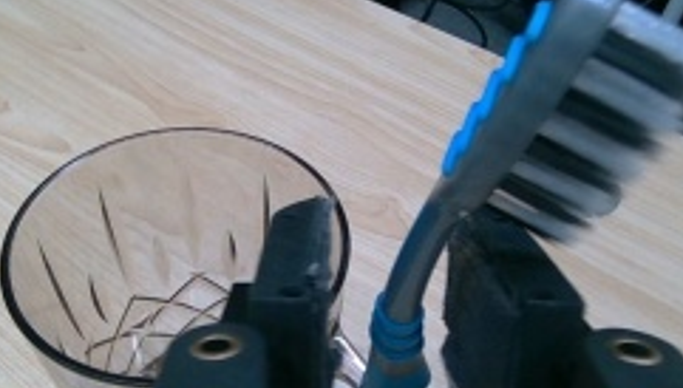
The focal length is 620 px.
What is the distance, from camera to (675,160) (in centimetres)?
34.5

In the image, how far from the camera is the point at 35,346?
0.387 feet

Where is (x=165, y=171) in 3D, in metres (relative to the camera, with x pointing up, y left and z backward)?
(0.006, 0.049, -0.173)

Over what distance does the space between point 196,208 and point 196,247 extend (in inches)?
0.65

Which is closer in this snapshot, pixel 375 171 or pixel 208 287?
pixel 208 287

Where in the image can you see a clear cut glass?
(123,264)

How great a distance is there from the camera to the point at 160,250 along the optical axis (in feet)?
0.62

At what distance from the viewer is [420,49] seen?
0.41 meters

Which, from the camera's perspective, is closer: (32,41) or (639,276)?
(639,276)

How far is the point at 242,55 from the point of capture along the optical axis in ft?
1.25

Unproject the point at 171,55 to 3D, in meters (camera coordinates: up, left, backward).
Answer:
(0.083, 0.102, -0.376)

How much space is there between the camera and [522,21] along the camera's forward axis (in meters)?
1.83

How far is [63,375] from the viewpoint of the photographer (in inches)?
4.72

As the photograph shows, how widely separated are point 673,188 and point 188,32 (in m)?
0.30

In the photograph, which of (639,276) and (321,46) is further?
(321,46)

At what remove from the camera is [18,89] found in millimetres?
339

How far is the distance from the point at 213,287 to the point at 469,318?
0.438ft
